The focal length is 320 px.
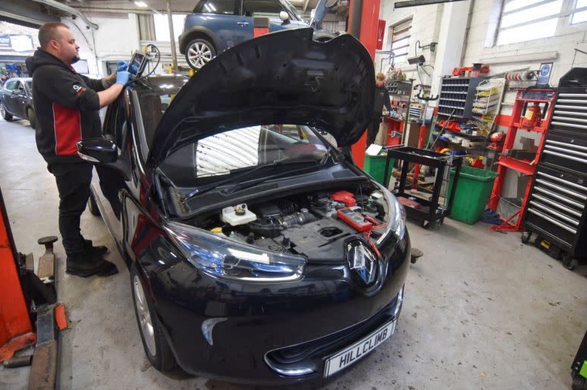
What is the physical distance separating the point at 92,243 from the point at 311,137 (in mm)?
2158

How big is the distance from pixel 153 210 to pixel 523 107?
3.93 metres

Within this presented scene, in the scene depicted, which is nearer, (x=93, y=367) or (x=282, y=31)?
(x=282, y=31)

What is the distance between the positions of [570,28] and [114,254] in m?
5.03

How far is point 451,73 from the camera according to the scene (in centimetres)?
532

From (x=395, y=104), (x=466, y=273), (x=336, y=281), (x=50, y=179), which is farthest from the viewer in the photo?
(x=395, y=104)

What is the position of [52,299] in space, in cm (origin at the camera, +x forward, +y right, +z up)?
(184, -141, -61)

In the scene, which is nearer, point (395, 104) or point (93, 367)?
point (93, 367)

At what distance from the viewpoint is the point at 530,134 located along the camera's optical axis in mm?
3775

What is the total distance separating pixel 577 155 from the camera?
104 inches

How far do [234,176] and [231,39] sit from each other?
5.20 meters

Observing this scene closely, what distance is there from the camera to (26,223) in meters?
3.15

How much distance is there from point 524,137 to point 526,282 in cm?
218

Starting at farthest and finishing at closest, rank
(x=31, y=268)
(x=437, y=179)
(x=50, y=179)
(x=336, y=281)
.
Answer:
(x=50, y=179) > (x=437, y=179) > (x=31, y=268) > (x=336, y=281)

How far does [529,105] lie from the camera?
12.2 feet

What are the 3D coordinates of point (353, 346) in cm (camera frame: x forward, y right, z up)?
(131, 25, -63)

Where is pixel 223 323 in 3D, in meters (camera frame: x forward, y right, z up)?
(1.12, -0.25, -0.46)

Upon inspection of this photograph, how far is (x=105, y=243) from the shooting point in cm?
283

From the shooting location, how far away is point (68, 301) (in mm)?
2061

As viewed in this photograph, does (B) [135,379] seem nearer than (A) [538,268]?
Yes

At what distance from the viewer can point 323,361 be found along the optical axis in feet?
4.09

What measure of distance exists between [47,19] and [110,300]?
1539 centimetres

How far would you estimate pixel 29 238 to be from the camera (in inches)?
113
